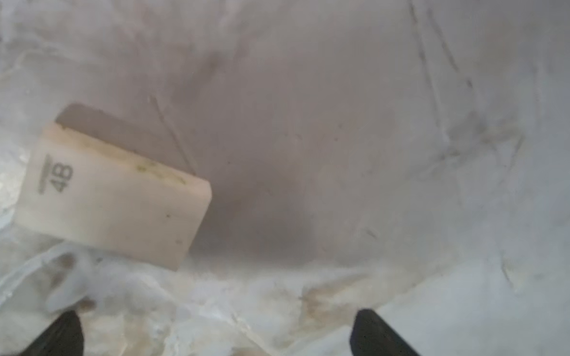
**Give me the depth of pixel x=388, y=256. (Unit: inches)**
Approximately 5.0 inches.

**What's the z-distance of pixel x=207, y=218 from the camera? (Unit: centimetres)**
I'd estimate 9.6 centimetres.

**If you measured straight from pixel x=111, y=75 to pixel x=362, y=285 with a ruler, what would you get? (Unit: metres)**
I get 0.106 metres.

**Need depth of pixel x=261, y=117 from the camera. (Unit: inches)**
Pixel x=261, y=117 sits about 3.5 inches away.

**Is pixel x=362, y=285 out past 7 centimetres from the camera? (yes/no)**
yes

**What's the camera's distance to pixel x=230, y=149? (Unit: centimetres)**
It's about 8.9 centimetres away.

